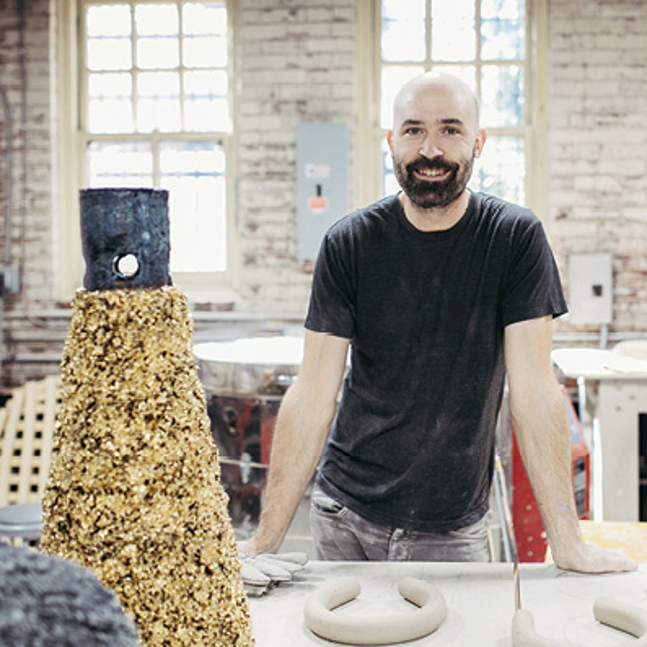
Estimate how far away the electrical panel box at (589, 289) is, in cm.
472.3
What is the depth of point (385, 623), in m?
1.034
